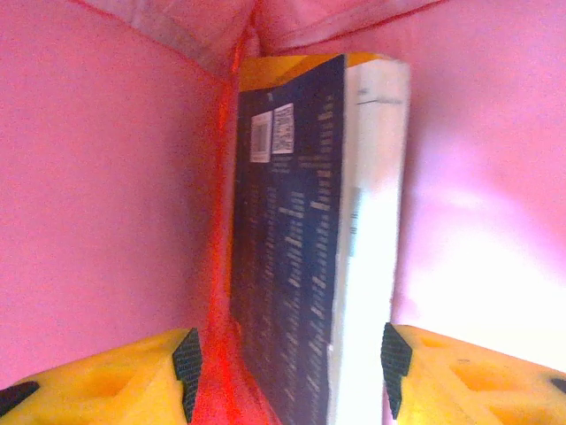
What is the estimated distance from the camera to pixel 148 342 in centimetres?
8.1

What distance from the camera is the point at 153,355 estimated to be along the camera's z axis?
0.074 metres

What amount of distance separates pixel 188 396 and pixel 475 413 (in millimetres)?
63

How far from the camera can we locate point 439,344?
3.00 inches

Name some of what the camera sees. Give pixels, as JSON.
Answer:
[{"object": "book", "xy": [300, 247]}]

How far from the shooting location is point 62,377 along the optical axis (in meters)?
0.065

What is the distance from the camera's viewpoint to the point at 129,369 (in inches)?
2.74

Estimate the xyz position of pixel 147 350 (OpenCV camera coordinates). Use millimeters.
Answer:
(-30, 30, 77)

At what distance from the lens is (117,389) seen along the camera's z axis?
0.070 metres

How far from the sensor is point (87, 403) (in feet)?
0.190

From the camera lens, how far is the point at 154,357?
0.240ft

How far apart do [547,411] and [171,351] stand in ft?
0.228

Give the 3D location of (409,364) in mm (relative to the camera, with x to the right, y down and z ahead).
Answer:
(27, 32, 74)

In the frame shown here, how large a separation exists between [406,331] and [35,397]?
76 millimetres
